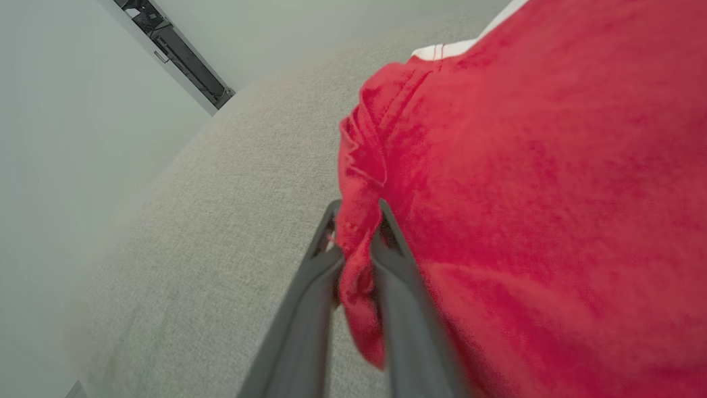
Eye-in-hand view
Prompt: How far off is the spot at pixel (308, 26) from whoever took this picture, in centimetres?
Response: 79.6

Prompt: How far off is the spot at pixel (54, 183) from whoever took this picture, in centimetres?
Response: 68.8

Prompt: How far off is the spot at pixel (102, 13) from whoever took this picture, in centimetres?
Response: 71.3

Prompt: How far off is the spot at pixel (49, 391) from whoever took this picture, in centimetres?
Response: 71.5

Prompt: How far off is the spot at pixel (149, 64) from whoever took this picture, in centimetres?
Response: 80.3

